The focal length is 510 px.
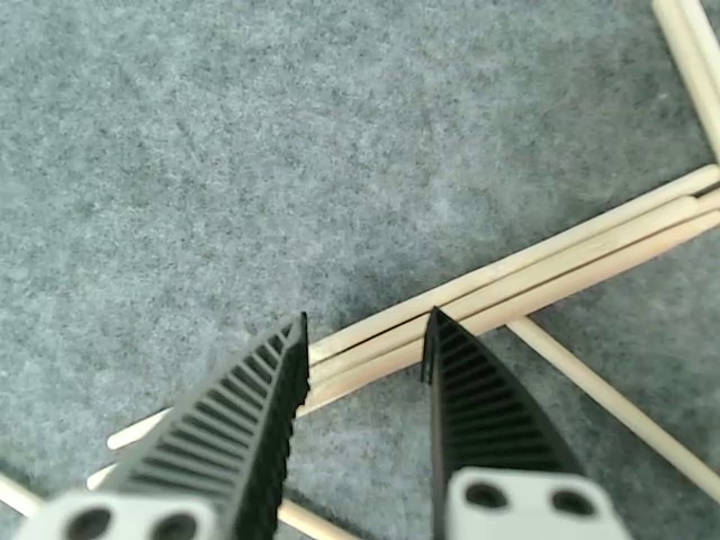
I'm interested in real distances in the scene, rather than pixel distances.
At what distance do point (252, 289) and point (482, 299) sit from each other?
6.9 cm

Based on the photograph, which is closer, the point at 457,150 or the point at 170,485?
the point at 170,485

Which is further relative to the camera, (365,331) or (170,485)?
(365,331)

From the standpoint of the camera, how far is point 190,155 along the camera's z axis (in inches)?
6.28

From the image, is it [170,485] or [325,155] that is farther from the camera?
[325,155]

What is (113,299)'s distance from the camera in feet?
0.523

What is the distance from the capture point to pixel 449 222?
0.153m

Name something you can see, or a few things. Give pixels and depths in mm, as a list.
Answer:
- single stick [606, 398]: 145 mm

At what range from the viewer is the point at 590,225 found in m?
0.146

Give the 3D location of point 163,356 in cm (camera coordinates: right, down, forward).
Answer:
(-6.0, 2.6, 15.7)

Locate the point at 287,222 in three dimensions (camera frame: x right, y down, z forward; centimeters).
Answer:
(-2.2, -1.5, 15.7)

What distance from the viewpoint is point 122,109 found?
16.2cm

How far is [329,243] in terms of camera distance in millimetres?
155

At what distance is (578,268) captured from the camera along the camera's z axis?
0.470 feet

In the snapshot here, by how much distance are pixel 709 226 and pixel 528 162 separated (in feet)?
0.171

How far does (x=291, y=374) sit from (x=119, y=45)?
0.124 metres

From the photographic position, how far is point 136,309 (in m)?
0.159

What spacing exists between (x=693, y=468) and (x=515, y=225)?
84 millimetres
